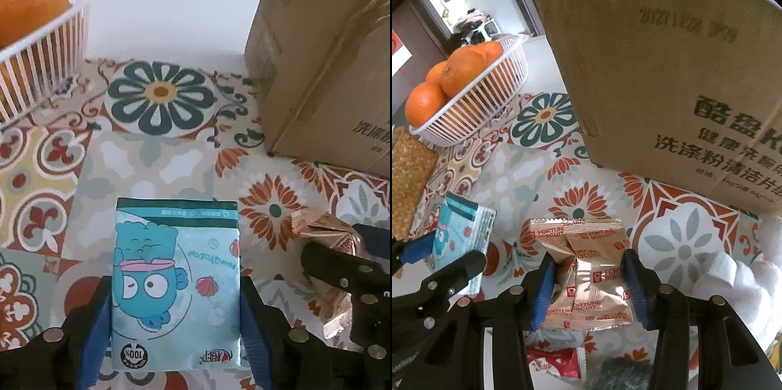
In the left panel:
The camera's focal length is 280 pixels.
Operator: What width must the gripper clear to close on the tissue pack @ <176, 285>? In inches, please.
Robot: Probably around 2.0 in.
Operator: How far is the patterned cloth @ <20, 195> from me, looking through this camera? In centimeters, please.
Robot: Roughly 17.5 cm.
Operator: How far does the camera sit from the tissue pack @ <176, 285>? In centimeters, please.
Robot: Somewhere near 10.4 cm.
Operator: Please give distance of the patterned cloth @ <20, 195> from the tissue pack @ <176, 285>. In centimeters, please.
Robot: It comes to 13.6 cm.
